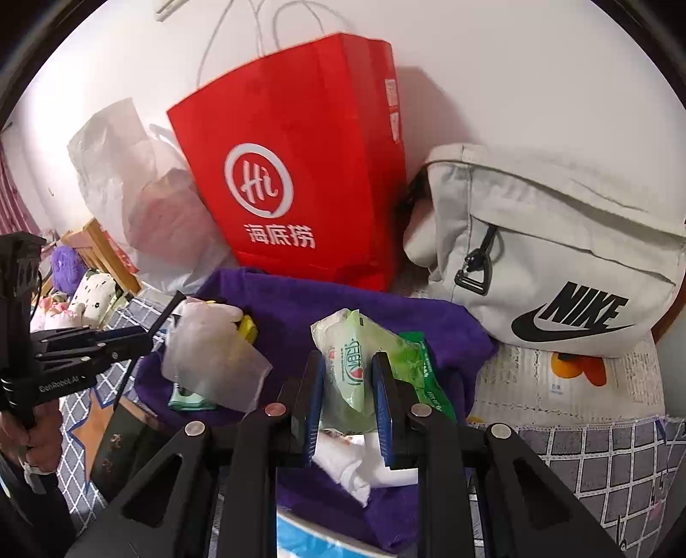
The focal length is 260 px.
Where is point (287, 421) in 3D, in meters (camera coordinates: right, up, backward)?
(-0.019, -0.040, -0.073)

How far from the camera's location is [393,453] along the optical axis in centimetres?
6.4

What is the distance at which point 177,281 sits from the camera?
1.120 feet

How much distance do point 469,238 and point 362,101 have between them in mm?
142

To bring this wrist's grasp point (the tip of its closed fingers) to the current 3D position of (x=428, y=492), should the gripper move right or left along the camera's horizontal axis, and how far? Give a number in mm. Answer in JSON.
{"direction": "right", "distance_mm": 17}

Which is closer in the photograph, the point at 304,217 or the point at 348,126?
the point at 348,126

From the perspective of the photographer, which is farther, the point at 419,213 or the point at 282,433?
the point at 419,213

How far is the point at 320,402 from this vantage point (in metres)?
0.096

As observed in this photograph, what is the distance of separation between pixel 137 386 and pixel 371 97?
383 millimetres

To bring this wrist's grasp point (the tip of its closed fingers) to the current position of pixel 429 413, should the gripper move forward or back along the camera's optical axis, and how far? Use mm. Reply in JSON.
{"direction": "back", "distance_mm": 55}

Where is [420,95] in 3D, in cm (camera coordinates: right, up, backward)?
(7.9, 21.4, -22.1)

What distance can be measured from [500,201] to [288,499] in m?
0.273

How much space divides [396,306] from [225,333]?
6.70 inches

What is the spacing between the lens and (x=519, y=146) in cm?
21.7

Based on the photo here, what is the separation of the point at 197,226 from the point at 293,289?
18.0 centimetres

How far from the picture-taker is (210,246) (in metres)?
0.347

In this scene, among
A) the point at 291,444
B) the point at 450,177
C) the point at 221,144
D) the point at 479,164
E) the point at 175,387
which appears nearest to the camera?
the point at 291,444

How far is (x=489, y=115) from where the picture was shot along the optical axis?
0.682ft

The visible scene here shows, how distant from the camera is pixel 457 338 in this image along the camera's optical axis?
215 millimetres

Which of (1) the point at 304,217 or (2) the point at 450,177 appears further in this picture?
(1) the point at 304,217

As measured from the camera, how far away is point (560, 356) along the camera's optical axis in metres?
0.209

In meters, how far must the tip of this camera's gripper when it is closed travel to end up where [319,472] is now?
0.124

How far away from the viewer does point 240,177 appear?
235mm

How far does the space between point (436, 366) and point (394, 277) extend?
0.128 m

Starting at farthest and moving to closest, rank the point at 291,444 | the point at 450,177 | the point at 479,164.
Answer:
the point at 450,177 > the point at 479,164 > the point at 291,444

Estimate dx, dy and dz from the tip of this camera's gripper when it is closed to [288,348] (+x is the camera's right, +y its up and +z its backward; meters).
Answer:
(-0.066, -0.024, -0.146)

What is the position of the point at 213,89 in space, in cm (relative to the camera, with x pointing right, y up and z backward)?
(-12.5, 18.8, -16.6)
